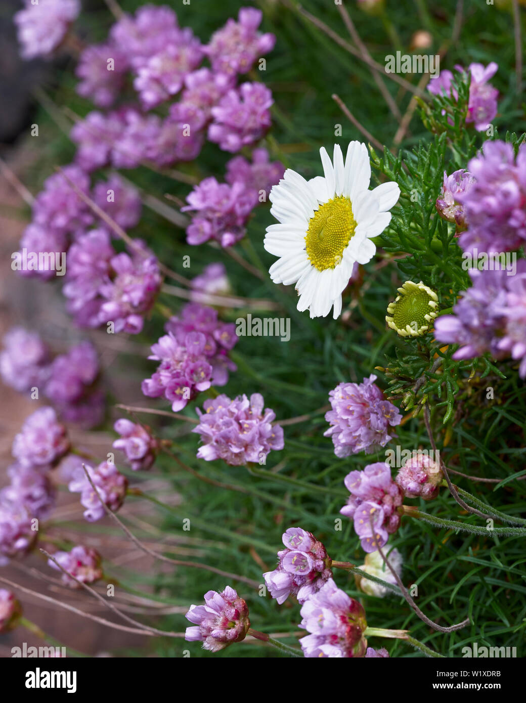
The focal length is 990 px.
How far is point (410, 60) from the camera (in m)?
0.345
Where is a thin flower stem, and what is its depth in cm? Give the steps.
Position in the image: (157, 554)
Opposite edges: (82, 467), (257, 587)
Size in the image = √((257 - 82)² + (587 - 467)²) = 212 px
Actual size ≈ 5.6 cm
Depth = focal length × actual size / size in the image = 990 × 5.6 / 212 = 26.2 cm
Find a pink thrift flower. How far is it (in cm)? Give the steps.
Position in the image: (373, 504)
Opposite edges: (371, 464), (375, 551)
Size in the image = √((375 - 371)² + (551 - 464)²) = 87 px
Actual size ≈ 1.9 cm
Depth = focal length × actual size / size in the image = 990 × 1.9 / 87 = 21.6 cm
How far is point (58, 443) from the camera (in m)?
0.307
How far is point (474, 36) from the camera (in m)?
0.351
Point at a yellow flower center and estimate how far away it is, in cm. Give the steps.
Position in the image: (330, 232)
Opposite edges: (318, 270), (342, 196)
Size in the image = √((342 - 318)² + (270 - 196)²) = 78 px
Actual size ≈ 1.9 cm
Depth = focal length × actual size / size in the image = 990 × 1.9 / 78 = 24.1 cm
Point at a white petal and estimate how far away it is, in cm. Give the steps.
Position in the image: (356, 170)
Opposite edges: (353, 209), (358, 141)
Size in the image = √((358 - 353)² + (209 - 141)²) = 68 px
Actual size ≈ 1.6 cm
Depth = focal length × actual size / size in the image = 990 × 1.6 / 68 = 23.3 cm
